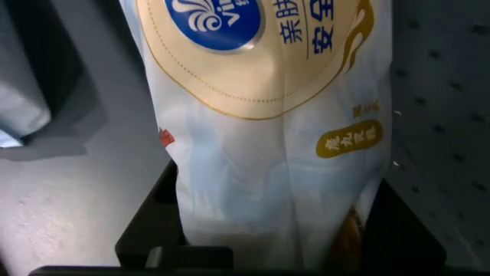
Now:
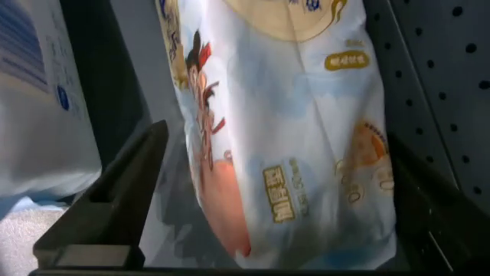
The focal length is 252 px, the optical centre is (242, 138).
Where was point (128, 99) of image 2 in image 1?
[74, 56]
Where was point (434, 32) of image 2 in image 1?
out of view
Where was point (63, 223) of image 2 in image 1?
on the gripper
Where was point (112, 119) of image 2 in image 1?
[63, 72]
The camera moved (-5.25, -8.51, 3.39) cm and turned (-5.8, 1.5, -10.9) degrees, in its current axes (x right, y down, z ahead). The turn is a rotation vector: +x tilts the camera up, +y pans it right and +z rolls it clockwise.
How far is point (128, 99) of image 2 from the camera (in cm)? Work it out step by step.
Same point in image 1: (74, 56)
Lens distortion: small
With the camera's turn undone = (74, 56) rotated by (5.8, -1.5, 10.9) degrees = (79, -8)
Disparity in y = -8 - 99 = -107 px
Pixels from centre = -8 - 138 = -146 px
Depth = (focal length × move down - pixels from centre × move ahead) / disparity = (252 × (-8.51) - (-146) × 3.39) / (-107) = (-2144.52 - (-494.94)) / (-107) = -1649.58 / (-107) = 15.4 cm
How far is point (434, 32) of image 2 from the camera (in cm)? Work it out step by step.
Same point in image 1: out of view, so can't triangulate
Estimated depth ≈ 15.9 cm
